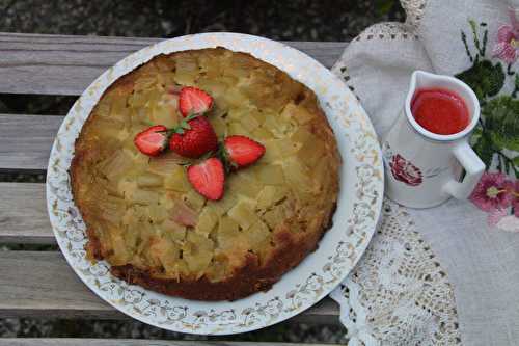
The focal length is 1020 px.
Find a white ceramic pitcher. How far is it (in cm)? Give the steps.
Location: (431, 152)
Edge pixels: (420, 207), (444, 76)
Span in pixels = sqrt((444 - 420)**2 + (207 - 76)**2) = 133 px
Physical span ~ 11.6 cm
Depth = focal length * physical span / span in pixels = 1020 * 11.6 / 133 = 89.0 cm
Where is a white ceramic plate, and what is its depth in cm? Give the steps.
Location: (296, 280)
Edge pixels: (59, 245), (380, 167)
Span in pixels = sqrt((380 - 59)**2 + (245 - 167)**2) = 330 px
Physical span ~ 29.8 cm
Depth = focal length * physical span / span in pixels = 1020 * 29.8 / 330 = 92.1 cm
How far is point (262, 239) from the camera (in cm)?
87.4
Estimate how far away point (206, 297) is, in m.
0.888
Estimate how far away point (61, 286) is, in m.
0.937
